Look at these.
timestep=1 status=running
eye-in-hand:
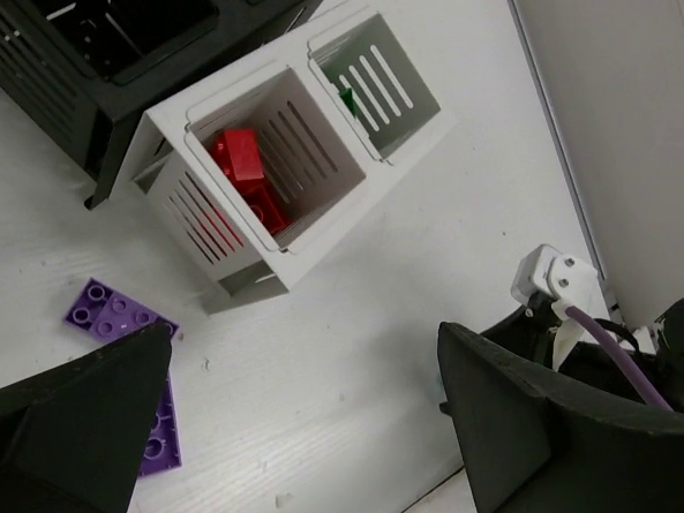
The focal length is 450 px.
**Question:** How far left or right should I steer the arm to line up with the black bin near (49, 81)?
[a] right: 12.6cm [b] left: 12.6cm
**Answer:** b

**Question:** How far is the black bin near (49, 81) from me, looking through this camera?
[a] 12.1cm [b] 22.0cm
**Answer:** b

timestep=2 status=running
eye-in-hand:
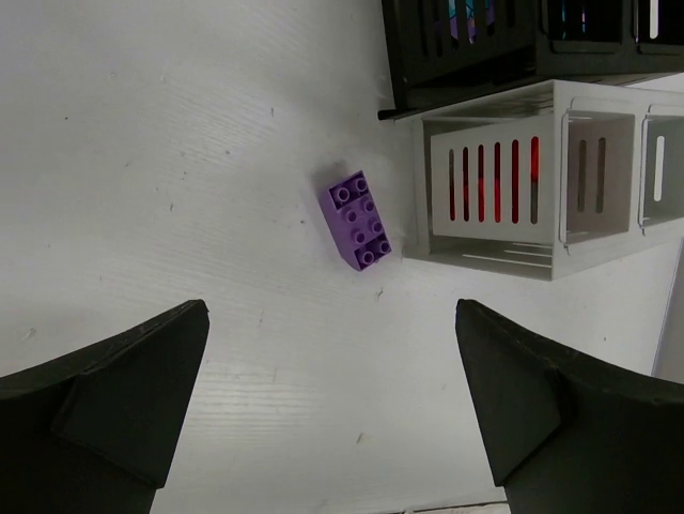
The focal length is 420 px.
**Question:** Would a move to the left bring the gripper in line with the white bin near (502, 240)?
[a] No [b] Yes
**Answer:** a

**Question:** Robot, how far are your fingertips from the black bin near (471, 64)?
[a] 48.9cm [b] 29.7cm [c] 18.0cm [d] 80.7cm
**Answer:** c

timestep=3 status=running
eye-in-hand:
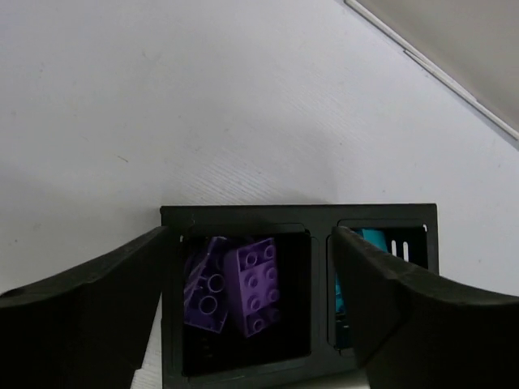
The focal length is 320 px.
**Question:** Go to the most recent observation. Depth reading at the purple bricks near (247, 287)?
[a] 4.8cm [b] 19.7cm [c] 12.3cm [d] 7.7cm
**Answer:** b

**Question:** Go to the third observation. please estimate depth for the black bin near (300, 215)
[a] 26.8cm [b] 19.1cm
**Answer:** b

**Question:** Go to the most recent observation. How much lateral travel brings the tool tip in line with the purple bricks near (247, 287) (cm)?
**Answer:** left: 0.3cm

